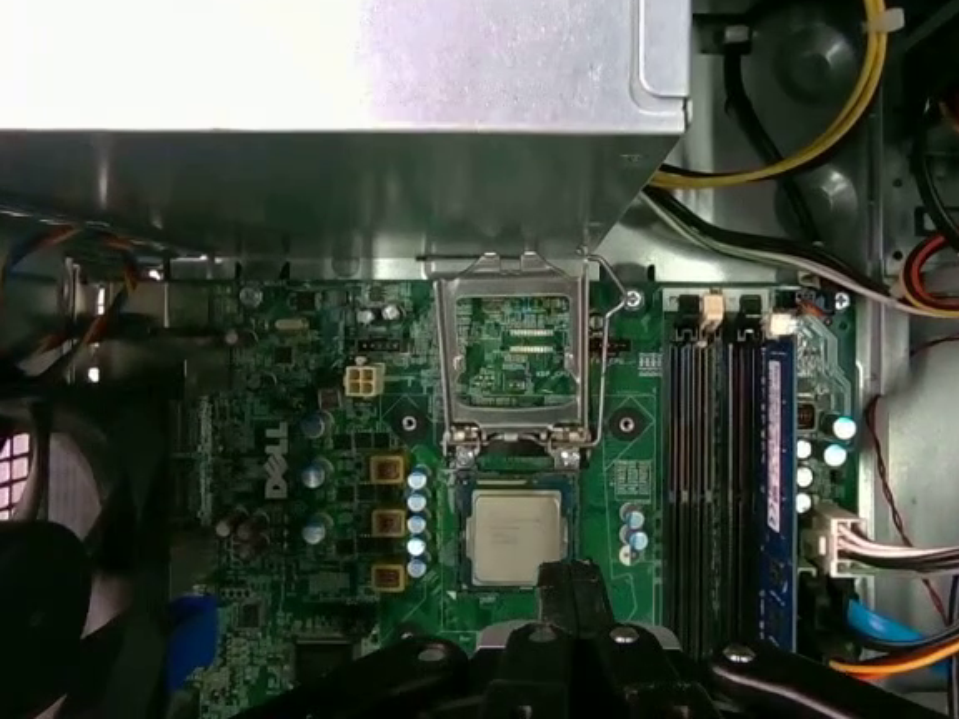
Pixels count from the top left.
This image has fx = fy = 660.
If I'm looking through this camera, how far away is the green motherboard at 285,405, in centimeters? 22.8 centimetres.
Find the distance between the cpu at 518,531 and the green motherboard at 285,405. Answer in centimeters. 9.2 centimetres.
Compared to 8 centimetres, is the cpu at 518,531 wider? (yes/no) No.
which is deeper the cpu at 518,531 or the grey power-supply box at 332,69 The cpu.
